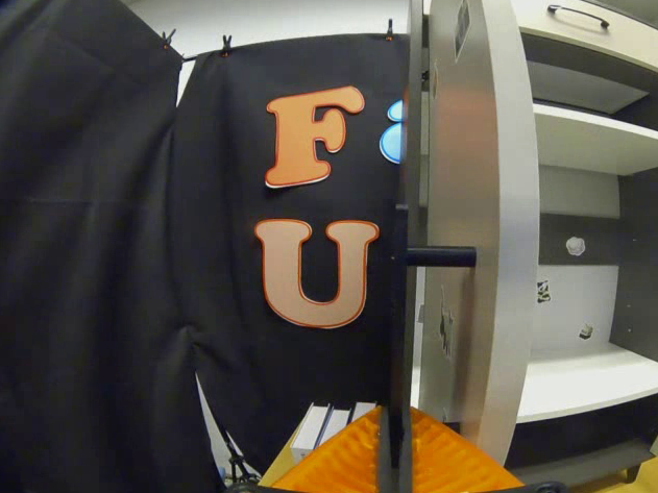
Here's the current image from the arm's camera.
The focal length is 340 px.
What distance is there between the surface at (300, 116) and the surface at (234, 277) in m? 0.359
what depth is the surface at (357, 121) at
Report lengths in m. 0.566
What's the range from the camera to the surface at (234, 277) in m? 0.606
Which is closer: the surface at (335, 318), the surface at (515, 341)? surface at (515, 341)
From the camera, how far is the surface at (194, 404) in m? 0.596
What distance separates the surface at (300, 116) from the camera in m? 0.581
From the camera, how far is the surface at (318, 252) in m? 0.576
